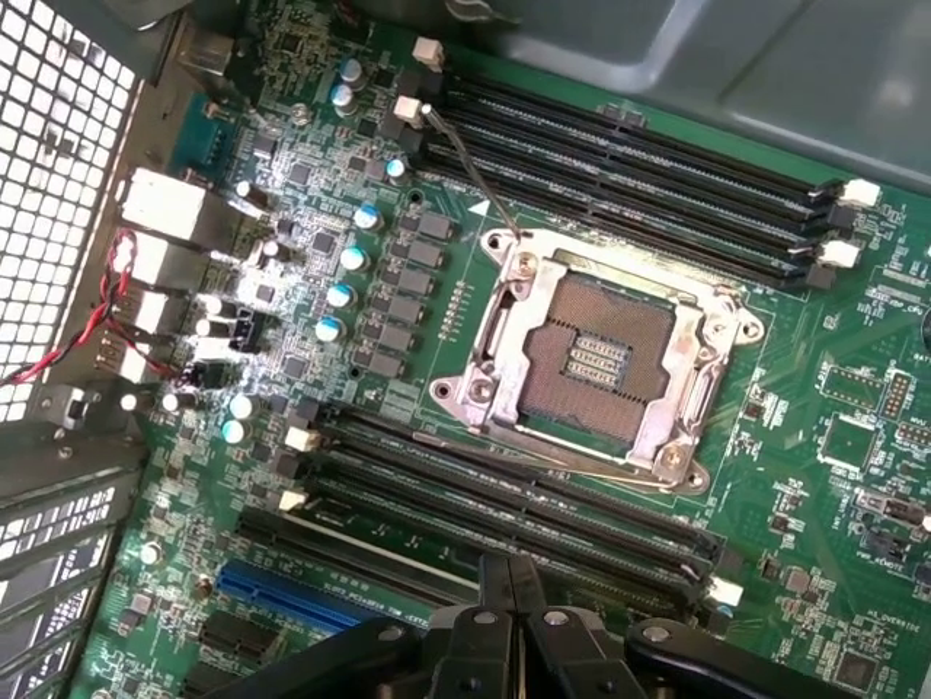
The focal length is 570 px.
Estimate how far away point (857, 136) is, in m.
0.180
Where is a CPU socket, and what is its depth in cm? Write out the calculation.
Position in the image: (600, 360)
Edges: (483, 320), (711, 400)
Size in pixels = √((711 - 483)² + (400 - 320)²) = 242 px
Physical size ≈ 8.3 cm
Depth = focal length · physical size / size in pixels = 570 · 8.3 / 242 = 19.5 cm
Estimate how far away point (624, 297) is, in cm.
20.0
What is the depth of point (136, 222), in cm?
18.1
